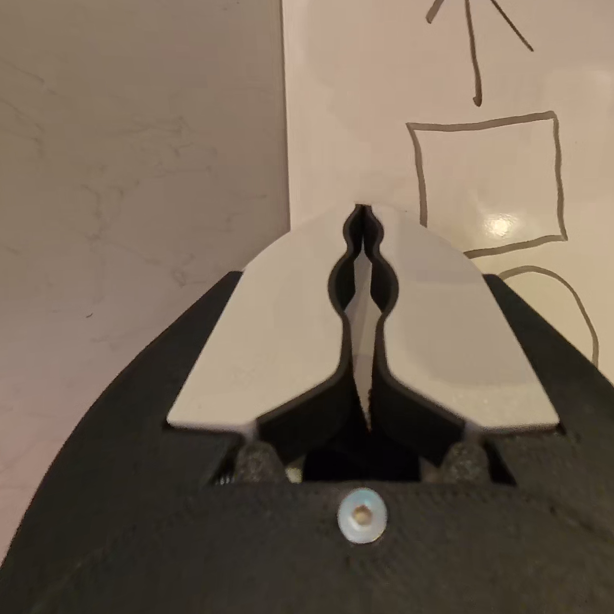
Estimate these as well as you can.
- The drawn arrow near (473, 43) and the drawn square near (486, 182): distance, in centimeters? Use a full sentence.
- Between the drawn arrow near (473, 43) and the drawn square near (486, 182), the distance is 6.3 cm.
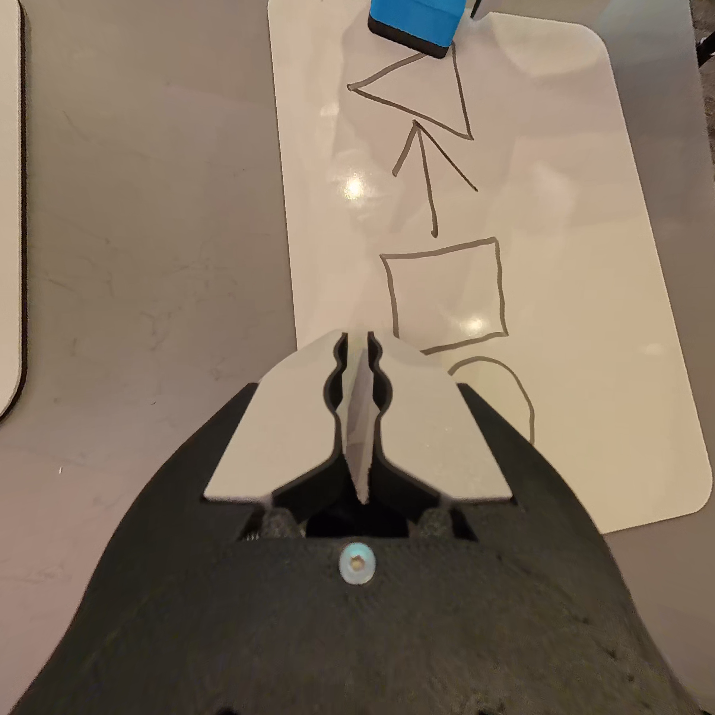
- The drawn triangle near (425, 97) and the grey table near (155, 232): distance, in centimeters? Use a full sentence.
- Between the drawn triangle near (425, 97) and the grey table near (155, 232), the distance is 17.1 cm.
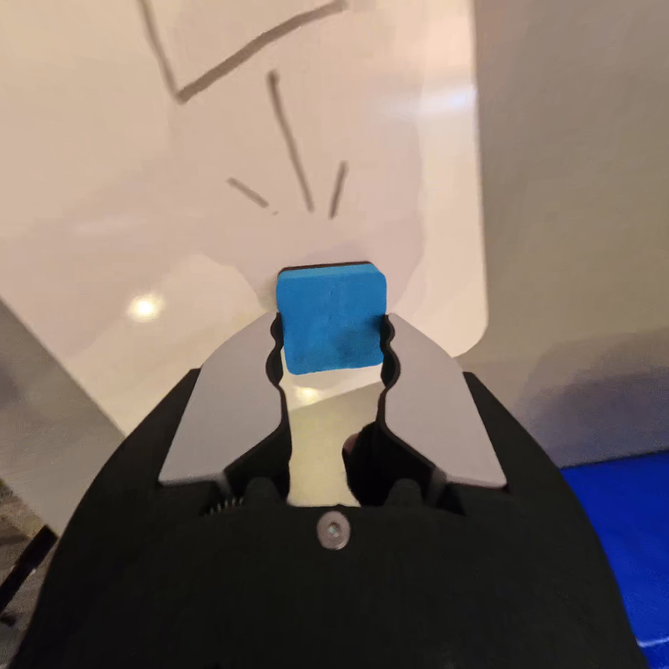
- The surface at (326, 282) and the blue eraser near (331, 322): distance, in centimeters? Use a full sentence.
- Between the surface at (326, 282) and the blue eraser near (331, 322), the distance is 1.9 cm.
